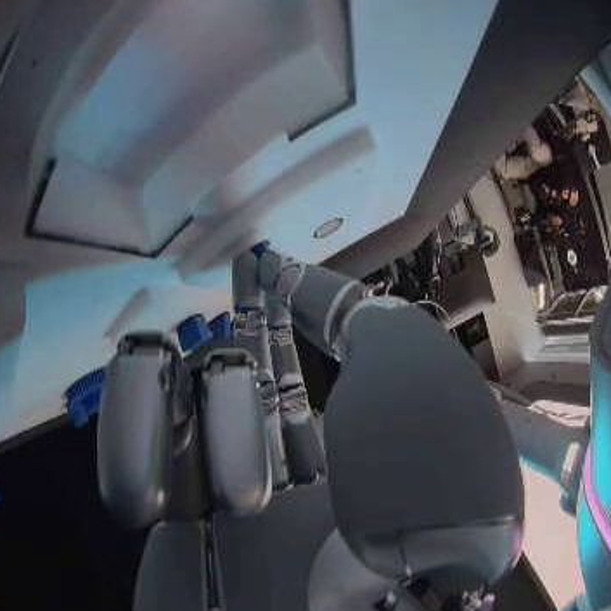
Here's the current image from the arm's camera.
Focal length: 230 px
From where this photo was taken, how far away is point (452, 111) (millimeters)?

94mm

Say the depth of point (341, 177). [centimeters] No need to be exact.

11cm

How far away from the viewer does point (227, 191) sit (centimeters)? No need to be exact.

9cm

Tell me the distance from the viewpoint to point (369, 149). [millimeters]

95mm

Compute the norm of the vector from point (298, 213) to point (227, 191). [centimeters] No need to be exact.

4cm

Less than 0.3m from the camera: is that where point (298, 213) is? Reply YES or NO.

YES

